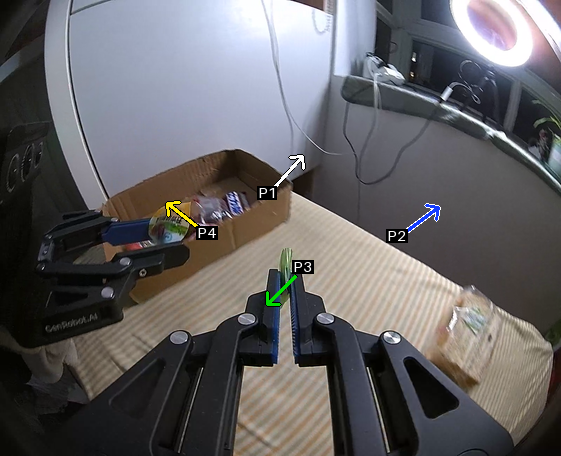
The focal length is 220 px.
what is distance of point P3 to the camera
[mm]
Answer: I'd estimate 87 mm.
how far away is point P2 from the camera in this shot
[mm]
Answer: That's 481 mm.
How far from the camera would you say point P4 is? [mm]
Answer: Roughly 336 mm.
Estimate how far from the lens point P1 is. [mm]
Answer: Roughly 631 mm.
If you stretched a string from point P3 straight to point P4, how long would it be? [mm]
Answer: It's about 322 mm.
